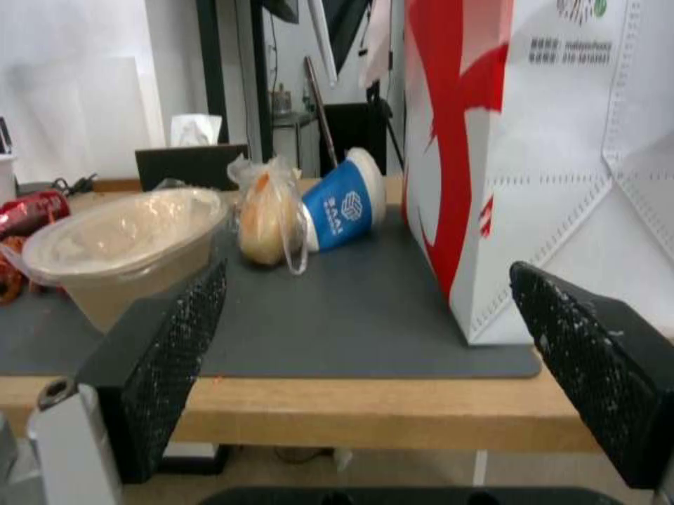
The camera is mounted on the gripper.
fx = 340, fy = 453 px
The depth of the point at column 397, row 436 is 0.204 m.
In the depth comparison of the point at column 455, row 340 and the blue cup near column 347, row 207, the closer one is the point at column 455, row 340.
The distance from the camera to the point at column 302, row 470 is 1.166 m.
